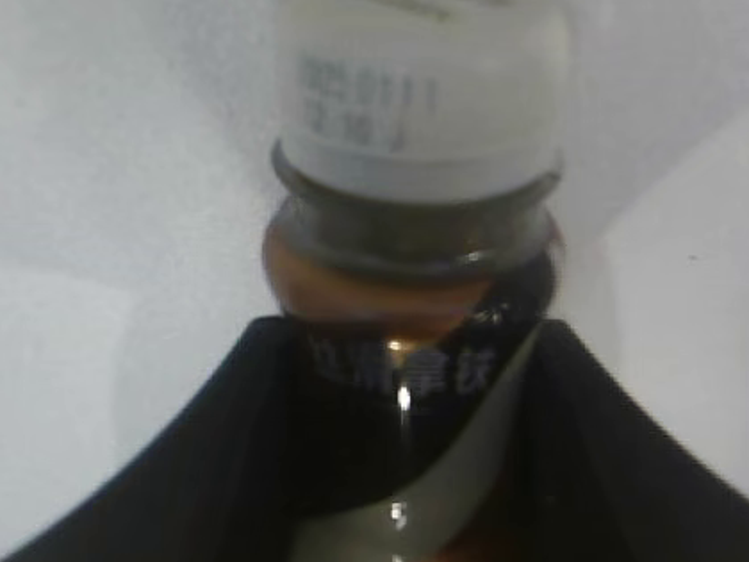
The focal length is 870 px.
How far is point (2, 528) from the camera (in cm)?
16.8
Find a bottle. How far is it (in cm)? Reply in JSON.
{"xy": [411, 248], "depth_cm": 8.7}
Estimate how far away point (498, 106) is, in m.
0.083
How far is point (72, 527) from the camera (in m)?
0.073
